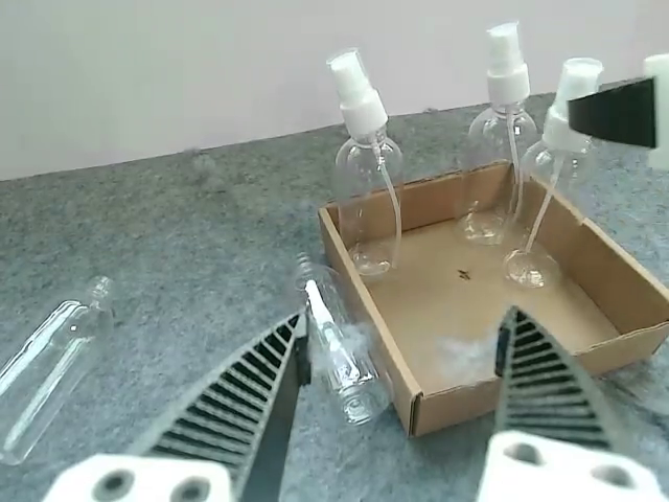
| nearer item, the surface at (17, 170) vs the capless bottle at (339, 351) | the capless bottle at (339, 351) |
